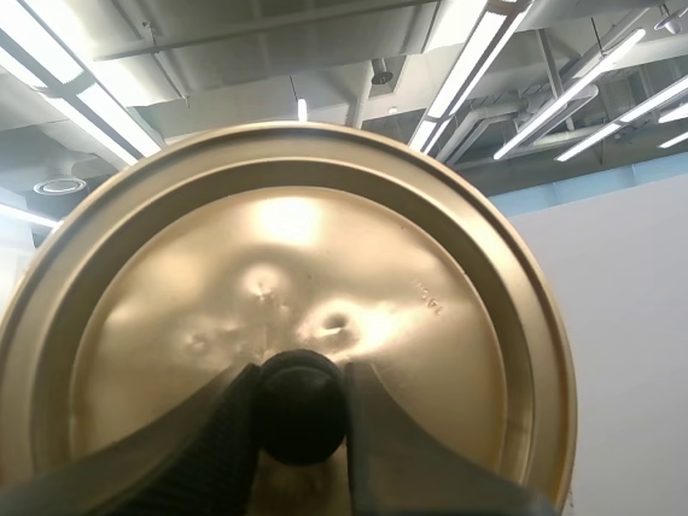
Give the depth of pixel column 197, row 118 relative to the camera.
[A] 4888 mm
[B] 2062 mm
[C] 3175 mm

[C]

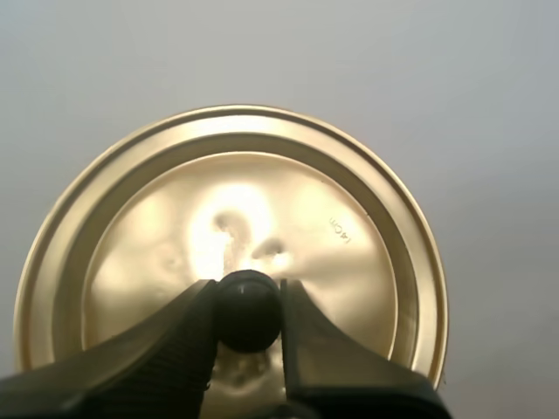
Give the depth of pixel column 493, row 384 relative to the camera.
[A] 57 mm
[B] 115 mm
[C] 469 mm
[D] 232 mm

[C]

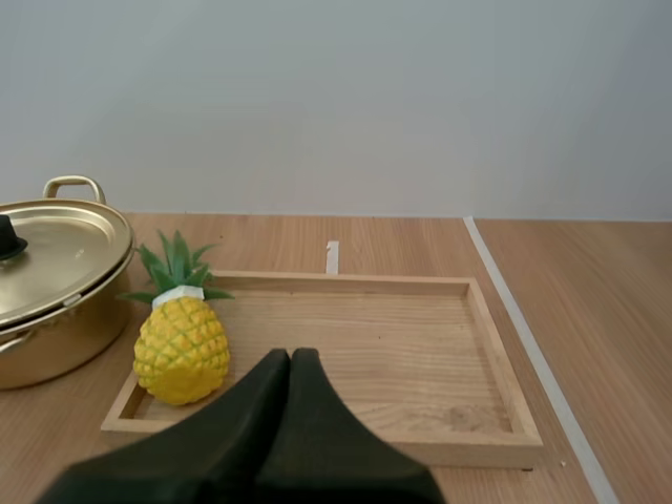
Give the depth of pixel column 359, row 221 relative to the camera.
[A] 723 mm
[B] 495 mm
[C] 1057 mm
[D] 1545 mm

[B]

